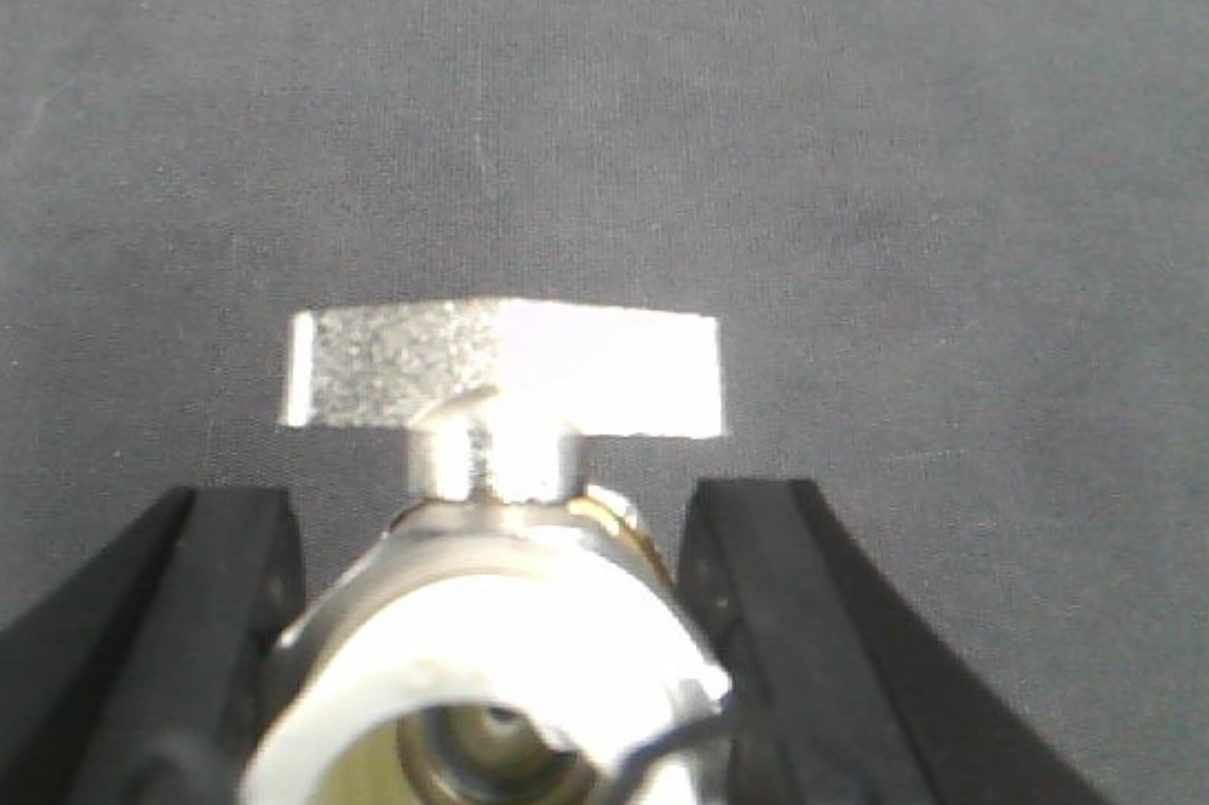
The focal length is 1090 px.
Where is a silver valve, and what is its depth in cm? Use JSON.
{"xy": [495, 384], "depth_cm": 10.8}
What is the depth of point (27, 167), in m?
0.462
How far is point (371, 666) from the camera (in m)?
0.086
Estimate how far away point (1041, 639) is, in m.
0.346
